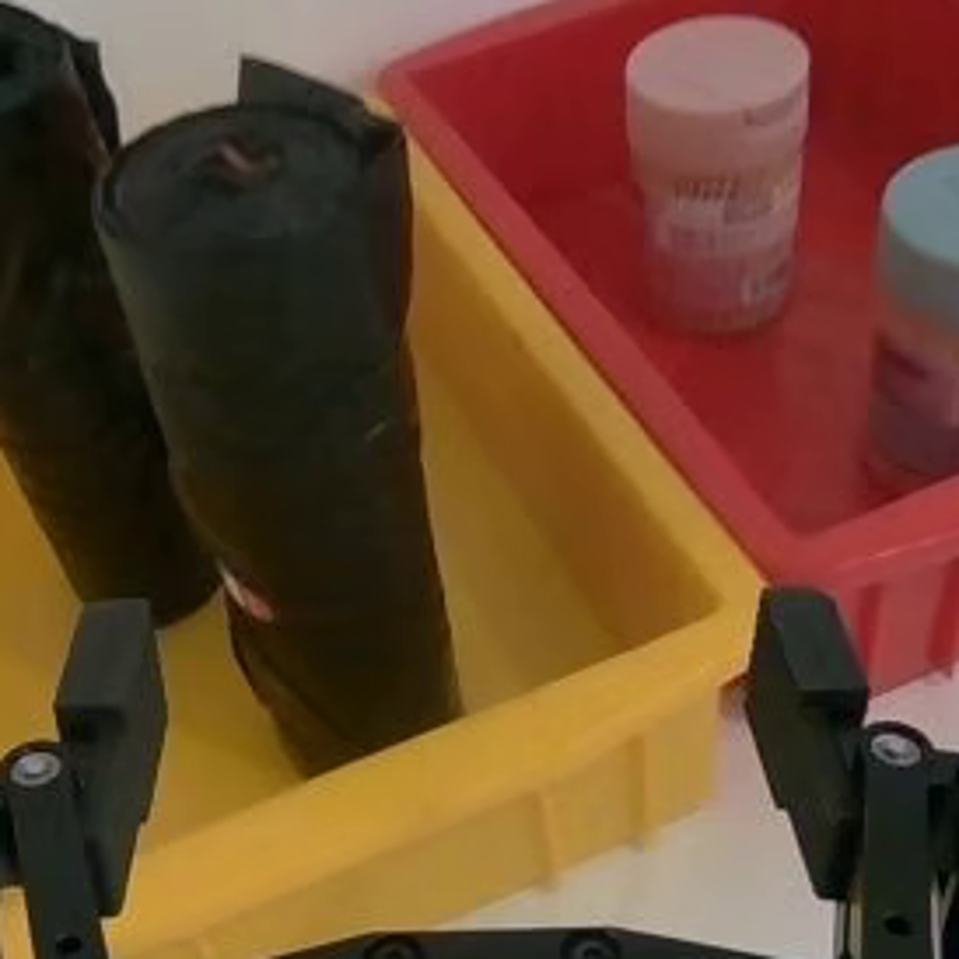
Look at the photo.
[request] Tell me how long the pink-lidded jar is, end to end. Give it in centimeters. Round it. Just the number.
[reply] 9
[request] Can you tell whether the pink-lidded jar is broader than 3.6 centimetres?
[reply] Yes.
